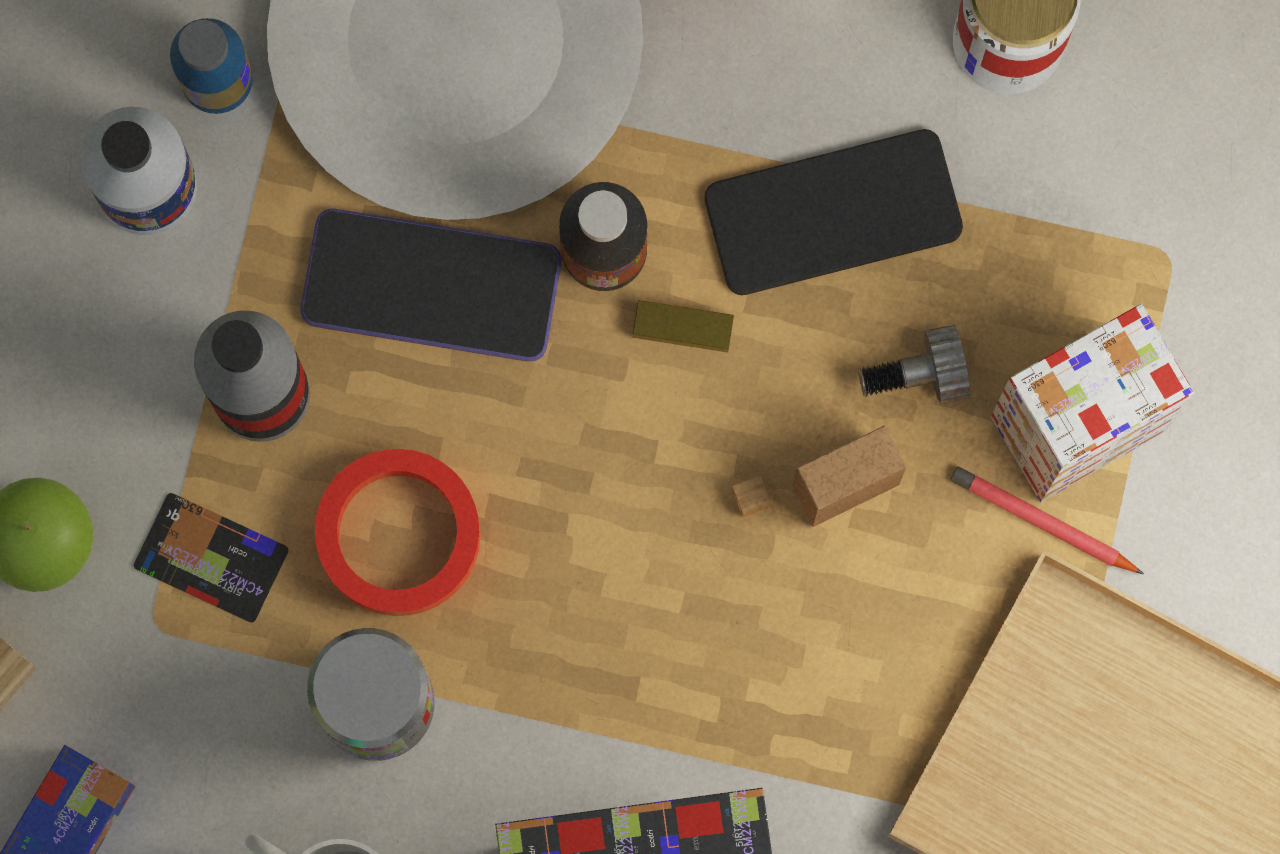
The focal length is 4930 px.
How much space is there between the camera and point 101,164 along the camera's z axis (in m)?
3.06

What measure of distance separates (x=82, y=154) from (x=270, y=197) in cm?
14.5

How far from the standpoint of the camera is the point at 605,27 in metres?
3.18

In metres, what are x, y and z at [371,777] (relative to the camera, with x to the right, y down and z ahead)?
(-0.170, 0.222, 3.120)

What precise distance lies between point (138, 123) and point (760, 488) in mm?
455

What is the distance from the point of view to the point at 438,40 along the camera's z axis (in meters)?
3.18

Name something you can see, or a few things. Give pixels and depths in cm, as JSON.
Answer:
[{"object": "cube", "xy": [751, 496], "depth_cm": 312.6}, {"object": "phone", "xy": [431, 285], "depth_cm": 315.7}]

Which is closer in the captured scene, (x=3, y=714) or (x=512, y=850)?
(x=512, y=850)

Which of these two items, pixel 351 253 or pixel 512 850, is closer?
pixel 512 850

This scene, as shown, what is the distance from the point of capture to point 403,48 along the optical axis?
3.18 metres

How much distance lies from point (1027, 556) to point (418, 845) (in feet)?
1.41

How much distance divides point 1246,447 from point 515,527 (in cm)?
47.0

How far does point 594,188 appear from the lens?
3081 millimetres

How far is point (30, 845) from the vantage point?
10.092 ft

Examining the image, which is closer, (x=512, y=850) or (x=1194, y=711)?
(x=512, y=850)

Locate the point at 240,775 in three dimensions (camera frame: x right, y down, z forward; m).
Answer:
(-0.253, 0.221, 3.120)

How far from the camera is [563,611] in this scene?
3135mm

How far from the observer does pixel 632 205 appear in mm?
3078
